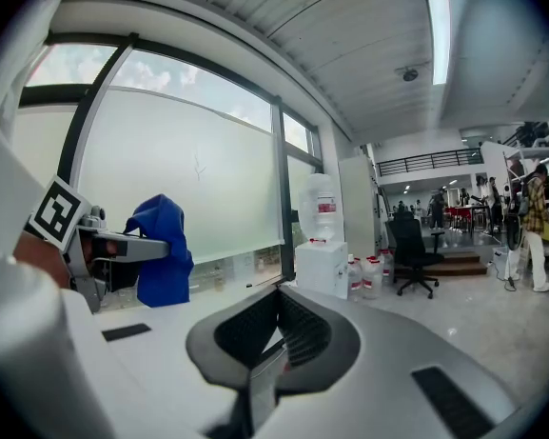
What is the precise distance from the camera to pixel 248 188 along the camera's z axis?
4.174ft

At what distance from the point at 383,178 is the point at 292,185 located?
7016mm

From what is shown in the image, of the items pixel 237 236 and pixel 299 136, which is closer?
pixel 237 236

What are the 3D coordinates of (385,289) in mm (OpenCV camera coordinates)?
(1469, 936, 1511)

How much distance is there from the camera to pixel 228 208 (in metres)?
1.136

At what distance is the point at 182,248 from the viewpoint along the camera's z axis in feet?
0.658

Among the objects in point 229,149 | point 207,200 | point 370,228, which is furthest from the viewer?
point 370,228

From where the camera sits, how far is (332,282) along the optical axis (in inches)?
30.66

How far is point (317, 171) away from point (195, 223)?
71.87 inches

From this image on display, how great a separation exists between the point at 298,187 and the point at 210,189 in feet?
3.793

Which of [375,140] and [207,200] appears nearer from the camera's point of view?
[207,200]

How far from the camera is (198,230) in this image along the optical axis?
3.160 feet

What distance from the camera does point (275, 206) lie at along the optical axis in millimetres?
1496

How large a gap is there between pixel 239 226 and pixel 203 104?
109.5 cm

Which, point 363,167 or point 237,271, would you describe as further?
point 363,167

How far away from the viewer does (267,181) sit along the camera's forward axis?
56.38 inches

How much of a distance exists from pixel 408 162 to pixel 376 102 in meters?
5.893

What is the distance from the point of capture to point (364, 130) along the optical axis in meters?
2.481

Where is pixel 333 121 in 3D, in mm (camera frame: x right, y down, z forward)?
(988, -1669, 2049)

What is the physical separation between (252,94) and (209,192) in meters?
1.275

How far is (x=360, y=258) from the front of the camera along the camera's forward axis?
5.234 feet

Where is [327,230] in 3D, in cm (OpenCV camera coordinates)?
(33.1, 7.2, 85.9)

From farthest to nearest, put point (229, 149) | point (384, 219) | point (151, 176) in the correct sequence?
1. point (384, 219)
2. point (229, 149)
3. point (151, 176)
